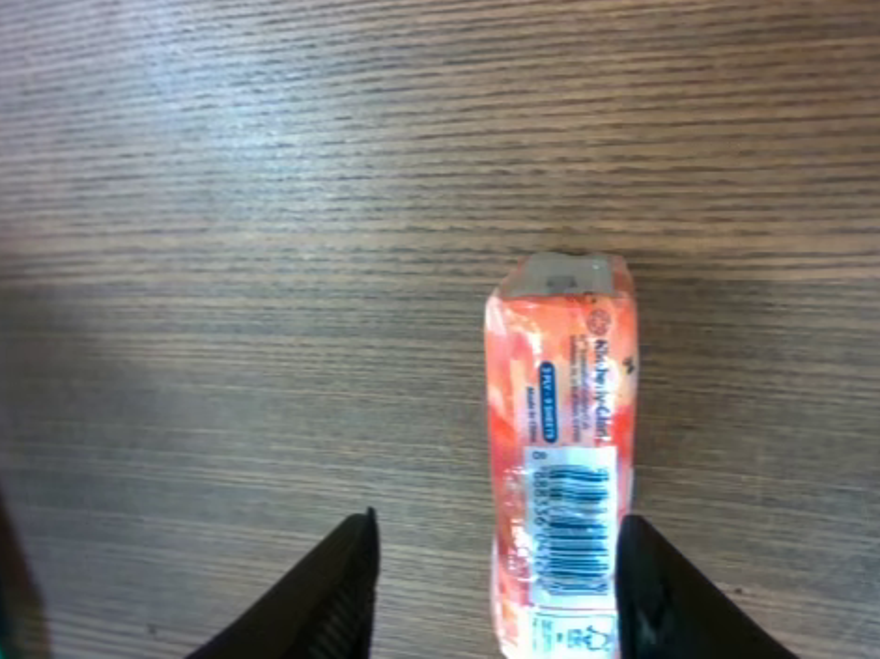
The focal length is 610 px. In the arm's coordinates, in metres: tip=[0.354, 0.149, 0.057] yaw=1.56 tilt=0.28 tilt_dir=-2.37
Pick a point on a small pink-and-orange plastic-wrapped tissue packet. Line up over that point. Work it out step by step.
Small pink-and-orange plastic-wrapped tissue packet: at (563, 351)
Spot straight below the gripper: (511, 498)
Offset right in the picture ≈ 0.009 m
Offset up in the picture ≈ 0.028 m
Picture right, in the arm's axes = (cos(yaw), sin(yaw)) = (cos(1.56), sin(1.56)) = (0.011, 1.000)
Picture up, in the arm's axes = (-sin(yaw), cos(yaw)) = (-1.000, 0.011)
Move = offset right * picture right + offset up * picture up = 0.009 * (0.011, 1.000) + 0.028 * (-1.000, 0.011) = (-0.028, 0.009) m
New position = tip + move = (0.354, 0.149) + (-0.028, 0.009) = (0.326, 0.158) m
Length of the move = sqrt((-0.028)^2 + 0.009^2) = 0.029 m
Lined up already (within 0.02 m)? 0.029 >= 0.02, so no
